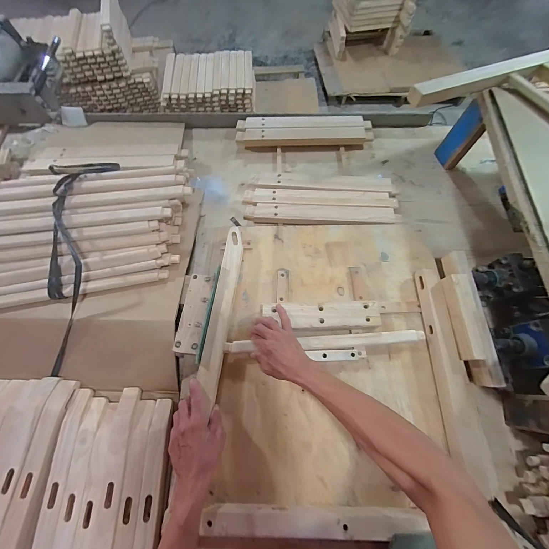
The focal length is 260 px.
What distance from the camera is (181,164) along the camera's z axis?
0.731 metres

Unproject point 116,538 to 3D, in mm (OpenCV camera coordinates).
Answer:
(-268, 448, 442)

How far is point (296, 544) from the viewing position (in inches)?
17.58

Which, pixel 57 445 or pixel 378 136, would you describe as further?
pixel 378 136

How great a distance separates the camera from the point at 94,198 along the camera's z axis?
574mm

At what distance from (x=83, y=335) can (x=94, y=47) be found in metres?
1.731

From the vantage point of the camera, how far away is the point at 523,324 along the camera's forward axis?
559 mm

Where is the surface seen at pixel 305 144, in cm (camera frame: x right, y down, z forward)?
(10.0, -41.9, 83.7)

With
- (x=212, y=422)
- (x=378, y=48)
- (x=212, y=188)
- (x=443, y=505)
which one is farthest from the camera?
(x=378, y=48)

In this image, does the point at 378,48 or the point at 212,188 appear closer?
the point at 212,188

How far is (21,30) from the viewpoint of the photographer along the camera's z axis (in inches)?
59.69

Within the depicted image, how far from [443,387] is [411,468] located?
0.856 ft

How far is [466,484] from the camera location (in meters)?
0.296

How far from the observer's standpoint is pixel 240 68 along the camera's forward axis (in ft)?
5.292

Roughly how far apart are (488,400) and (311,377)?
0.433 m

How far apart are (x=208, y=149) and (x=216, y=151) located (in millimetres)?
28

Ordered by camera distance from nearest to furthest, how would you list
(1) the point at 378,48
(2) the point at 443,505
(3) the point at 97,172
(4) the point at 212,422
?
(2) the point at 443,505 < (4) the point at 212,422 < (3) the point at 97,172 < (1) the point at 378,48

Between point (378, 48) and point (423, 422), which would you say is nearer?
point (423, 422)

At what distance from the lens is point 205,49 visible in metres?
2.210

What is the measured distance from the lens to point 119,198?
0.574 m

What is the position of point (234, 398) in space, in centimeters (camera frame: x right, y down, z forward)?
(-8.2, 25.4, 53.2)

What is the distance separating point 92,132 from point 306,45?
225.3 centimetres

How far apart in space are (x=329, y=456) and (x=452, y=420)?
24.8 centimetres
